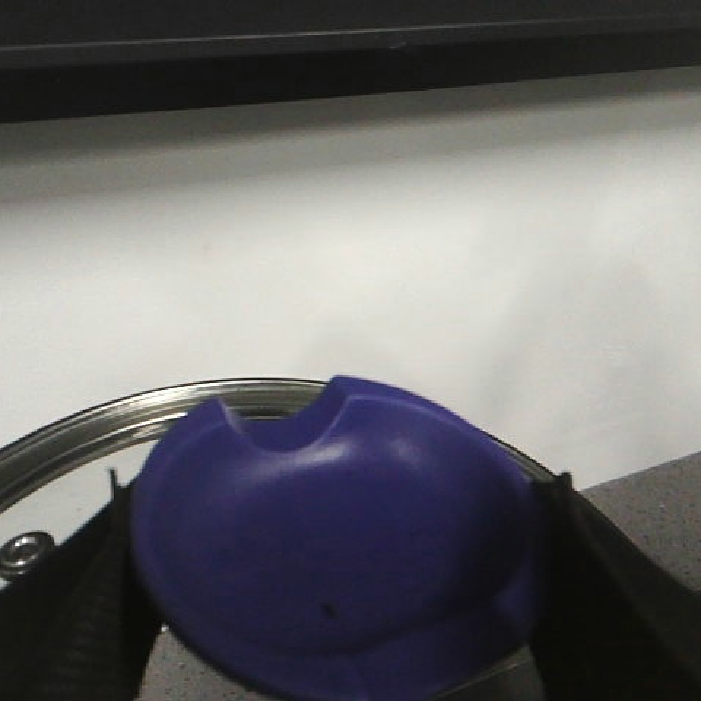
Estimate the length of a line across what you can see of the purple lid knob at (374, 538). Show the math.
Physical span ≈ 5.8 cm
Edge pixels: (133, 538), (539, 538)
Span in pixels = 539 - 133 = 406 px
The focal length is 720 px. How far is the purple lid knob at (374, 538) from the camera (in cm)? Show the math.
Depth = focal length · physical span / span in pixels = 720 · 5.8 / 406 = 10.3 cm
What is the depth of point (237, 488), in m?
0.104
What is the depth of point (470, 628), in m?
0.098
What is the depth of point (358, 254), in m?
0.369
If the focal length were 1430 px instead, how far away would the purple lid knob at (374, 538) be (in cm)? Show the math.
Depth = focal length · physical span / span in pixels = 1430 · 5.8 / 406 = 20.4 cm
